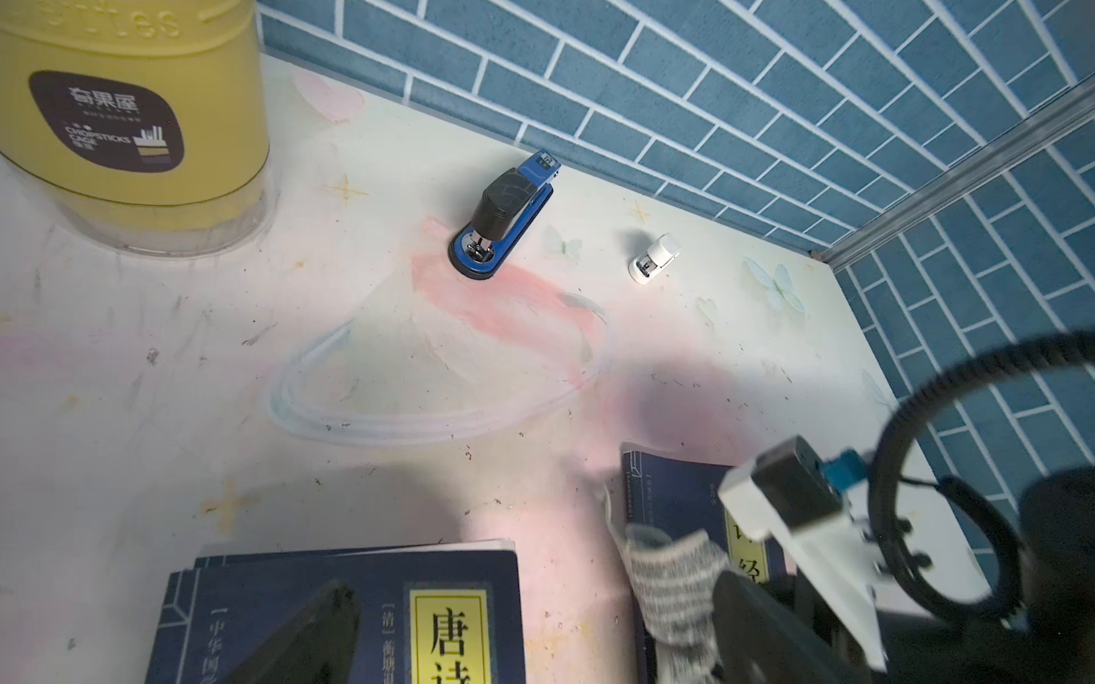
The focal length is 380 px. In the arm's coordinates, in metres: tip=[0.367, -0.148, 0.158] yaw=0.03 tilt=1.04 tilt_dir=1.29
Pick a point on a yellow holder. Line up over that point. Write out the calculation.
Yellow holder: pixel (137, 107)
Spot straight below the gripper: (454, 585)
Gap right in the picture ≈ -0.146 m
Gap up in the picture ≈ 0.153 m
Picture right, in the arm's axes = (cos(yaw), sin(yaw)) = (cos(0.03), sin(0.03)) = (1.000, 0.030)
Picture up, in the arm's axes = (-sin(yaw), cos(yaw)) = (-0.030, 1.000)
Move = gap right × picture right + gap up × picture up = -0.146 × (1.000, 0.030) + 0.153 × (-0.030, 1.000) = (-0.151, 0.149) m
Goal = tip + move = (0.367, -0.148) + (-0.151, 0.149) = (0.216, 0.001) m
Distance to move = √((-0.151)² + 0.149²) = 0.212 m
Lined up before the move (within 0.02 m)? 0.212 ≥ 0.02, so no
